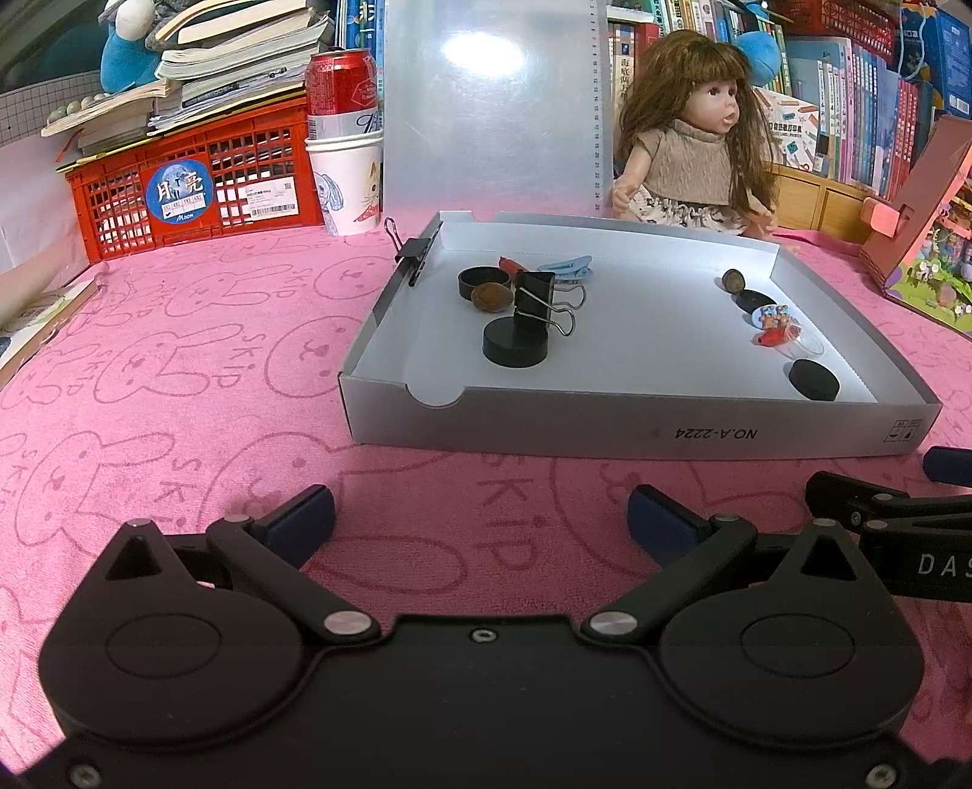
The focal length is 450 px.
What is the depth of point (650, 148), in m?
0.386
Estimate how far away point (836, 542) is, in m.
0.067
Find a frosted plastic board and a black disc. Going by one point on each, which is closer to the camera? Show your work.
Frosted plastic board: at (494, 88), depth ~ 37.3 cm
Black disc: at (508, 343), depth ~ 22.3 cm
Comparison: 22.3 < 37.3
Answer: black disc
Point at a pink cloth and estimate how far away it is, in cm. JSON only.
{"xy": [187, 401], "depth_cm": 20.4}
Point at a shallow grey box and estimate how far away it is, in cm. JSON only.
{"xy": [663, 371], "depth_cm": 22.5}
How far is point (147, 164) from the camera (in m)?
0.379
